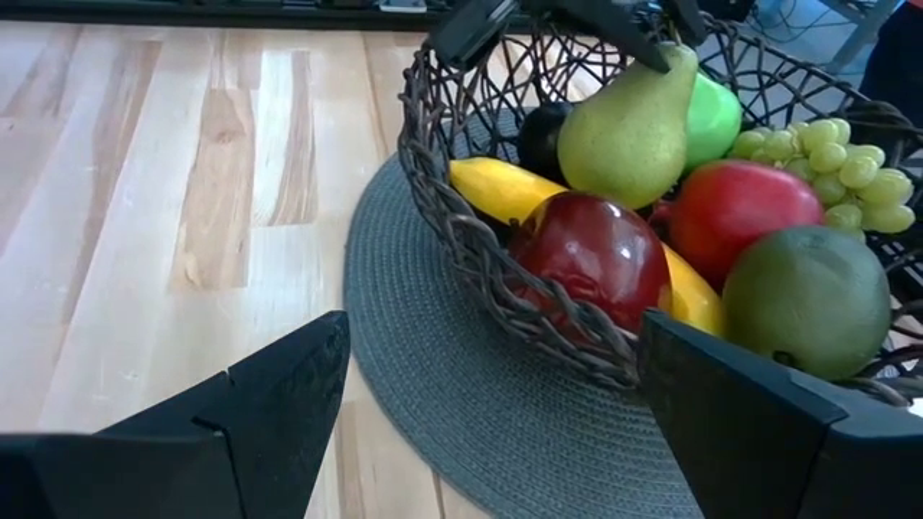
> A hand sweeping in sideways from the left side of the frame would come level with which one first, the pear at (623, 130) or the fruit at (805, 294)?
The pear
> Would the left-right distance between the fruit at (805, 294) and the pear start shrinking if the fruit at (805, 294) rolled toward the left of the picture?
Yes
